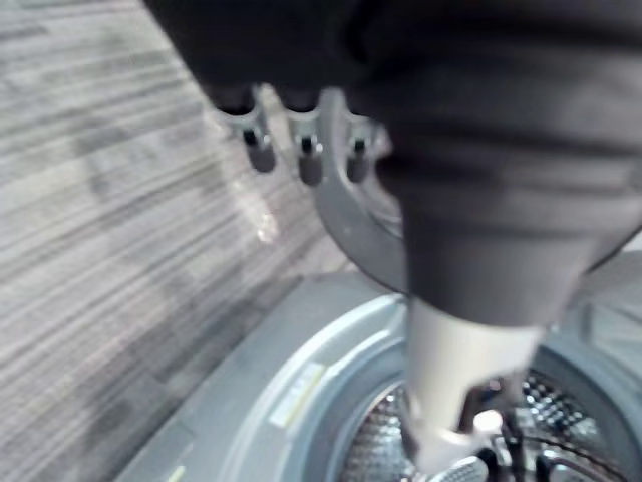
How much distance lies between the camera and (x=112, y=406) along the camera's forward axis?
1.490 ft

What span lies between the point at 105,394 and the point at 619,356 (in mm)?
632

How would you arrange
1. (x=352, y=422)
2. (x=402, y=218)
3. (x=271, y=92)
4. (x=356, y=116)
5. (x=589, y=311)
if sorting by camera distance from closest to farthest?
(x=402, y=218), (x=356, y=116), (x=589, y=311), (x=352, y=422), (x=271, y=92)

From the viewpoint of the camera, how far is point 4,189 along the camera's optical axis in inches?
15.44

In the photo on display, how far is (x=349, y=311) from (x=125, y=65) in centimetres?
55.5

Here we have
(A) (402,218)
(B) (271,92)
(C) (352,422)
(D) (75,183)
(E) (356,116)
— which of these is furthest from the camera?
(B) (271,92)

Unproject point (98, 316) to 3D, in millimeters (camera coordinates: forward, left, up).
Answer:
(453, 346, -104)

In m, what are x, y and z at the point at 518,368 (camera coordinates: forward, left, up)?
(0.062, -0.038, -0.025)

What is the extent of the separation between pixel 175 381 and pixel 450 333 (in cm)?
58.3

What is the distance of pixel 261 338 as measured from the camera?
1.839 feet

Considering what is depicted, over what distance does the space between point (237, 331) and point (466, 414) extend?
0.601 metres

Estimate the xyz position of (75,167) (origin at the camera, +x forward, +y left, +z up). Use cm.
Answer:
(45.0, 37.8, 11.9)

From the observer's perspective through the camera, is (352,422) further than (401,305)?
No

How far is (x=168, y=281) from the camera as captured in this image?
20.76 inches

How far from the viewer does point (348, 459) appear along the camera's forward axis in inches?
14.22

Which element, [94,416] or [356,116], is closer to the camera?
[356,116]

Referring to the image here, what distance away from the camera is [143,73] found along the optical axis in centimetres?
52.9

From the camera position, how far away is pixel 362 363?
41.9cm

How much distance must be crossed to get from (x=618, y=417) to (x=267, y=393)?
1.251ft

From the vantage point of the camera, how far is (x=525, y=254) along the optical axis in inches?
1.93

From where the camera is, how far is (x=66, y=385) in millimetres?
419

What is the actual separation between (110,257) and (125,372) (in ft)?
0.589
